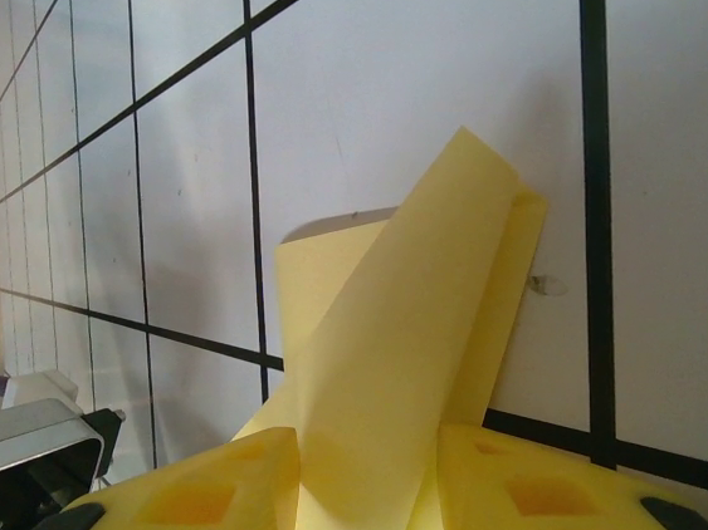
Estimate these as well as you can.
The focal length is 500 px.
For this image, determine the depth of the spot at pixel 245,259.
156 mm.
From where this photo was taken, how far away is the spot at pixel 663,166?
69 mm.
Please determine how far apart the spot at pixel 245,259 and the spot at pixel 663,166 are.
117 mm.
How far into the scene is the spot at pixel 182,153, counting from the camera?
186 mm.
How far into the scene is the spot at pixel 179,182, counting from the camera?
190 mm.
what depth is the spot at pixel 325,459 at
105 mm.
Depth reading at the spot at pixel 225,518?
62 mm.
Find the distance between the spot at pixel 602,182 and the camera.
75 mm.
